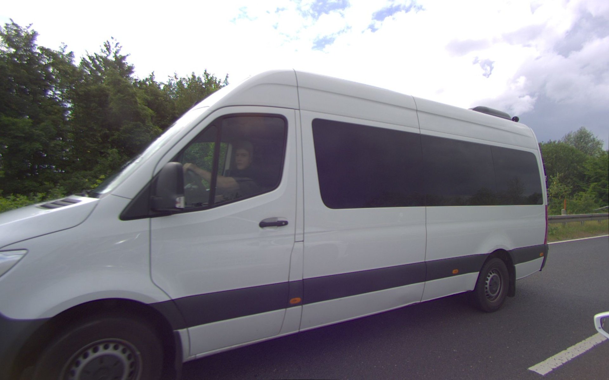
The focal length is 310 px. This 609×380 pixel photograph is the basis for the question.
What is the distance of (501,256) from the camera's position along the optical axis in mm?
4138

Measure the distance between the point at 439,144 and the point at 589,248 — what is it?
8.71 meters

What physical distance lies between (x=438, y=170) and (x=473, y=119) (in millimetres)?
1051

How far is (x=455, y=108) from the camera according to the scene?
388 cm

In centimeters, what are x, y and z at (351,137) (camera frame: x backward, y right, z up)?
(-296, 42, 50)

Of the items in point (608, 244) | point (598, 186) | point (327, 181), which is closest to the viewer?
point (327, 181)

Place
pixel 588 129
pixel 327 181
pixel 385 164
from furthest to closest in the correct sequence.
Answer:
1. pixel 588 129
2. pixel 385 164
3. pixel 327 181

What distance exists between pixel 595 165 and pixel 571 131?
53.9ft

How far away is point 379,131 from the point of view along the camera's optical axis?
10.4ft

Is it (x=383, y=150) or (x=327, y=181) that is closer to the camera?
(x=327, y=181)

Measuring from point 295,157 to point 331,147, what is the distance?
342 mm

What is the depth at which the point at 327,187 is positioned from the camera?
2531 millimetres

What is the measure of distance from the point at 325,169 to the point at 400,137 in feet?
3.28

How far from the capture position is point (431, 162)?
347cm

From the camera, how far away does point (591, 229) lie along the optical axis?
13247mm

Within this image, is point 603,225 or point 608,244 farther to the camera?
point 603,225

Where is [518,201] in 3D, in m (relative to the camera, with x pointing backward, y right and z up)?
(-4.42, 2.99, -0.12)

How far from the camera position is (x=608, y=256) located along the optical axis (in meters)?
7.69

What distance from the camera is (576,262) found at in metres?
7.01

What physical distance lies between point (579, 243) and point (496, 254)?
827 cm

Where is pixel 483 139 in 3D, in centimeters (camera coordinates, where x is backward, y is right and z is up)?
(-408, 231, 66)

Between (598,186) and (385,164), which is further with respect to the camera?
(598,186)

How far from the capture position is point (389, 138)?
10.4ft
